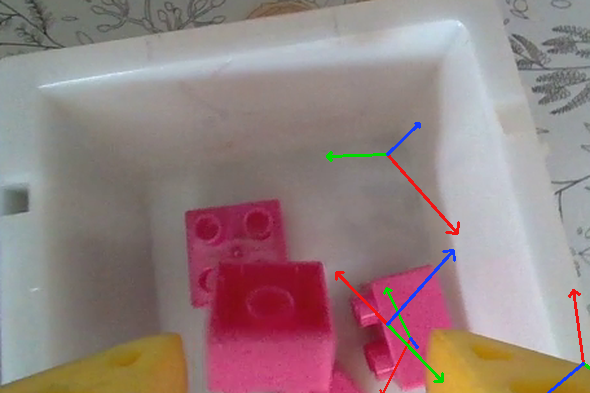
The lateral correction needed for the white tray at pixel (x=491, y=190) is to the right.
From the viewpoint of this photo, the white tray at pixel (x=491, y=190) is 122 mm away.
